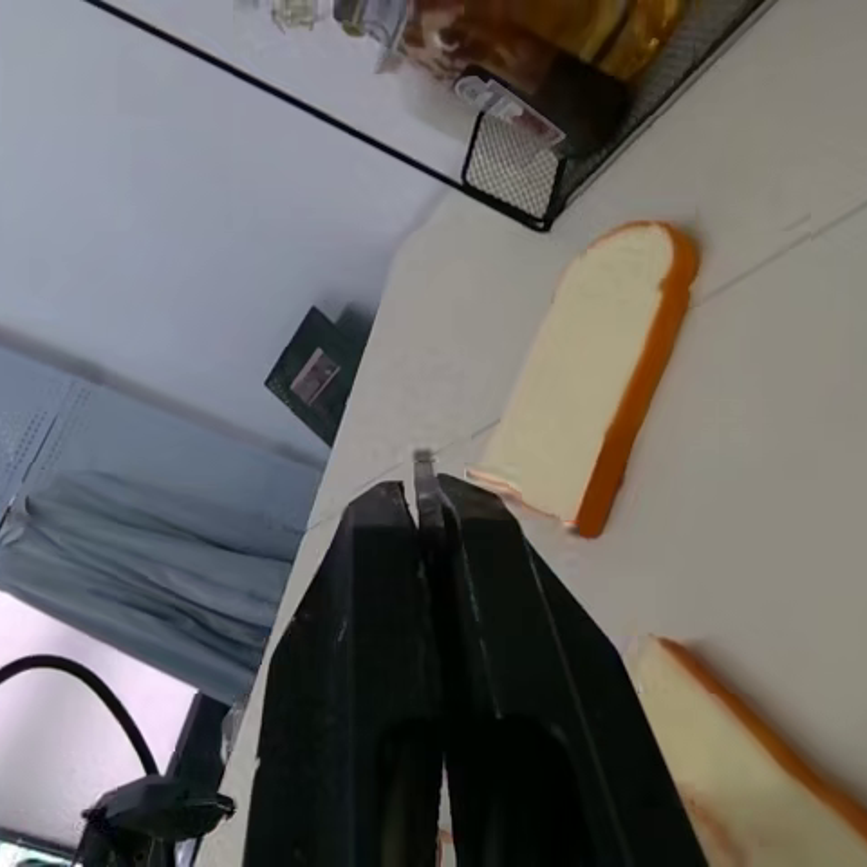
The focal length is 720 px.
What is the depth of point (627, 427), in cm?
27.1
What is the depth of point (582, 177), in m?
0.43
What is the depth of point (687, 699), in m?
0.18
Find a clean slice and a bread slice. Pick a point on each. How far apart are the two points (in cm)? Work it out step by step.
Clean slice: pixel (593, 371), depth ≈ 29.8 cm
Bread slice: pixel (746, 768), depth ≈ 16.3 cm
Difference across the image ≈ 10.4 cm
Depth difference = 29.8 - 16.3 = 13.5 cm
Distance = sqrt(difference across the image^2 + depth difference^2) = sqrt(10.4^2 + 13.5^2) = 17.0 cm
